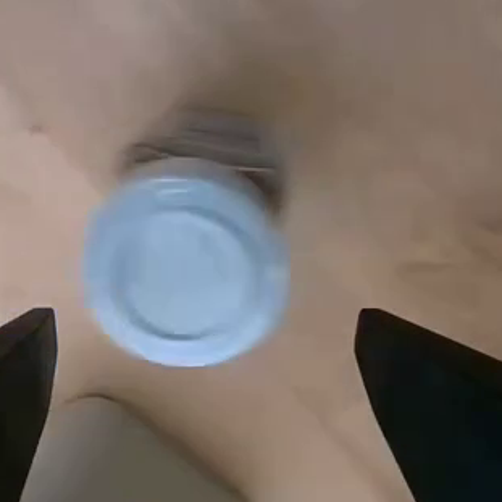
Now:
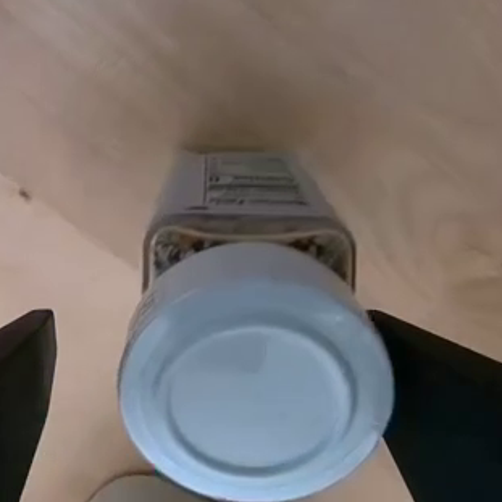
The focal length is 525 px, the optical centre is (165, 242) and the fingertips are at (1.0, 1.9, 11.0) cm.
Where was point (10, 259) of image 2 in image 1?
[15, 185]
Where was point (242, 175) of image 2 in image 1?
[217, 127]
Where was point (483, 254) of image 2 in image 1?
[429, 243]
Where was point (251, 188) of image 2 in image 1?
[219, 134]
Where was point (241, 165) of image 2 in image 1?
[219, 122]
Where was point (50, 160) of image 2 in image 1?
[62, 102]
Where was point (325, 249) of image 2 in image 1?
[263, 181]
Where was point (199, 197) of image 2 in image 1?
[176, 133]
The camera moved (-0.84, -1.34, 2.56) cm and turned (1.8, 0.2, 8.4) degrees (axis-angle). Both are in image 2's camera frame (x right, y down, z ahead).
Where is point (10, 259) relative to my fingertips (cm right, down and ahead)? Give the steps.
In image 1: (15, 185)
Lens distortion: small
Without the rotation = (15, 185) rotated by (-1.8, -0.2, -8.4) degrees = (8, 224)
Shift in y = 224 - 259 = -35 px
Pixels from centre = 224 - 242 = -18 px
Depth = (focal length * move down - pixels from centre * move ahead) / shift = (525 * (-1.34) - (-18) * 2.56) / (-35) = (-703.5 - (-46.08)) / (-35) = -657.42 / (-35) = 18.8 cm
Right of the camera = (x - centre x) * depth / focal length = (10 - 165) * 18.8 / 525 = -5.6 cm
Down from the camera = (y - centre y) * depth / focal length = (259 - 242) * 18.8 / 525 = 0.6 cm
Offset = (right, down, depth) - fingertips = (-5.6, 0.6, 18.8) - (1.0, 1.9, 11.0) = (-6.6, -1.3, 7.8) cm
Between the fingers? no
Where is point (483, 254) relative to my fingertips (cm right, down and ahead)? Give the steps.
In image 1: (429, 243)
Lens distortion: small
Without the rotation = (429, 243) rotated by (-1.8, -0.2, -8.4) degrees = (425, 221)
Shift in x = 425 - 483 = -58 px
Pixels from centre = 425 - 165 = 260 px
Depth = (focal length * move right - pixels from centre * move ahead) / shift = (525 * (-0.84) - 260 * 2.56) / (-58) = (-441 - 665.6) / (-58) = -1106.6 / (-58) = 19.1 cm
Right of the camera = (x - centre x) * depth / focal length = (483 - 165) * 19.1 / 525 = 11.6 cm
Down from the camera = (y - centre y) * depth / focal length = (254 - 242) * 19.1 / 525 = 0.4 cm
Offset = (right, down, depth) - fingertips = (11.6, 0.4, 19.1) - (1.0, 1.9, 11.0) = (10.6, -1.5, 8.1) cm
Between the fingers? no
